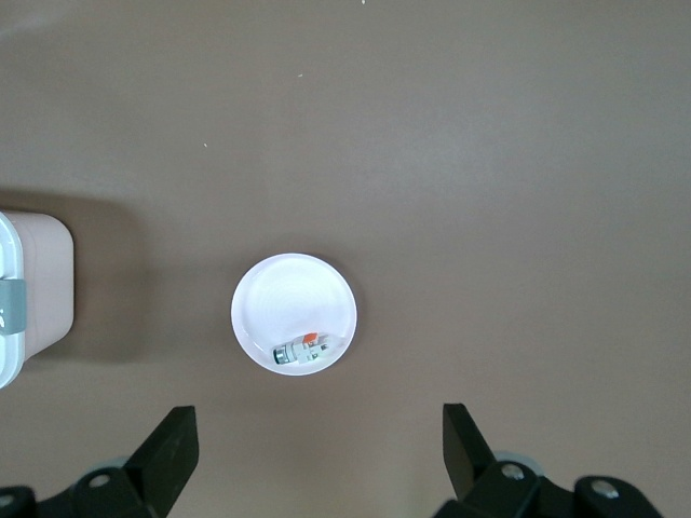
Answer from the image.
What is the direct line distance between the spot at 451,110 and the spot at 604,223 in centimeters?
27.3
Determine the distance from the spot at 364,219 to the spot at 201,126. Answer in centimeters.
26.9
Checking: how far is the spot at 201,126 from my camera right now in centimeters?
59.7
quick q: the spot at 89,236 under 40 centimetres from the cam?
No.
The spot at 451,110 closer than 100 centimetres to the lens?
Yes.
